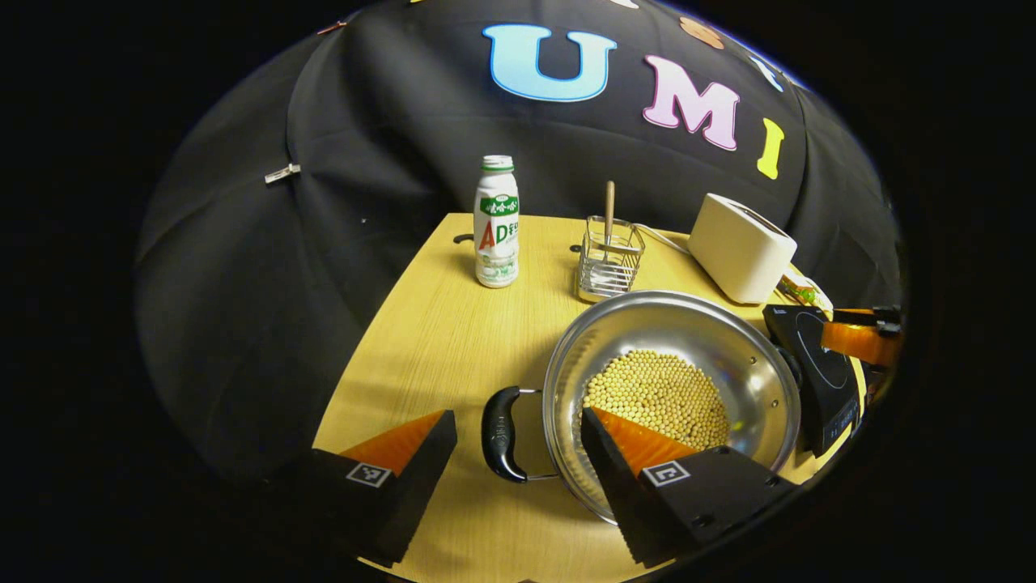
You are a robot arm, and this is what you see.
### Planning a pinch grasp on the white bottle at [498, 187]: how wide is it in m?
0.056 metres.

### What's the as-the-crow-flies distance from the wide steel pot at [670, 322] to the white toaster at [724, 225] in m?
0.323 metres.

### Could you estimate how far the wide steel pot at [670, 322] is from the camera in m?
0.258 metres.

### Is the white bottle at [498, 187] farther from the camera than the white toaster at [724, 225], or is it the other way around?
The white toaster.

